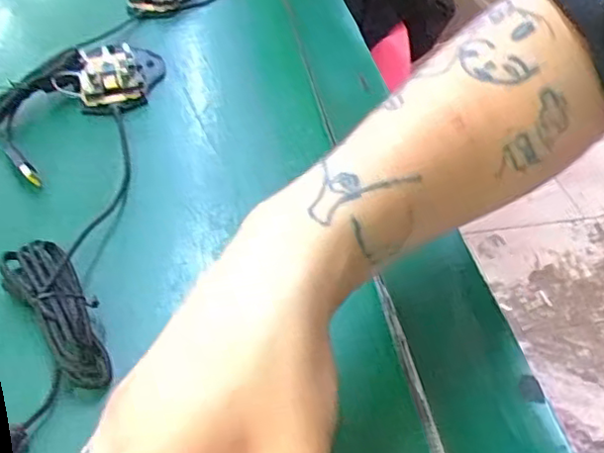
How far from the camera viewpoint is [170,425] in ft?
0.672

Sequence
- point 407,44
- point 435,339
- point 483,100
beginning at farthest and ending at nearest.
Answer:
1. point 407,44
2. point 435,339
3. point 483,100

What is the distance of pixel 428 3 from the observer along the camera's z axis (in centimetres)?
128.6

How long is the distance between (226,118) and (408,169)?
264mm

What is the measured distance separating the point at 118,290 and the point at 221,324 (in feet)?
0.474

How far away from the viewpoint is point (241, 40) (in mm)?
593

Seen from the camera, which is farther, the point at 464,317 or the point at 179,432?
the point at 464,317

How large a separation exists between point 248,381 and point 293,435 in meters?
0.024

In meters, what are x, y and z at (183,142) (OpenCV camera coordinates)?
(-0.084, -0.059, 0.456)

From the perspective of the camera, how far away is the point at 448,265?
340mm

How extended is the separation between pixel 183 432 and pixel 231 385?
2.1 cm

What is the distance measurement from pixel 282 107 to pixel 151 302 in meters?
0.218

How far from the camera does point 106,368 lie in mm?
307

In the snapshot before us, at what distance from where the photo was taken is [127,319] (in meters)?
0.332

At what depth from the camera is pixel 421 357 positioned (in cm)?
31.3

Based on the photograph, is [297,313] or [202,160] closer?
[297,313]

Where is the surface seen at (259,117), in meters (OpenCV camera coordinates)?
(-0.032, -0.084, 0.495)

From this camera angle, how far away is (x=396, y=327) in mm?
324

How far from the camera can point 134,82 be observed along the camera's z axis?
0.521 metres

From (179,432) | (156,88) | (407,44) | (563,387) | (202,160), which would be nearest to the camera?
(179,432)

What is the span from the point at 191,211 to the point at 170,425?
8.18 inches

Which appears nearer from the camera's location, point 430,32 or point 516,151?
point 516,151

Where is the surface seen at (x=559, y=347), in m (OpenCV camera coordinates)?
(0.503, 0.237, 1.251)
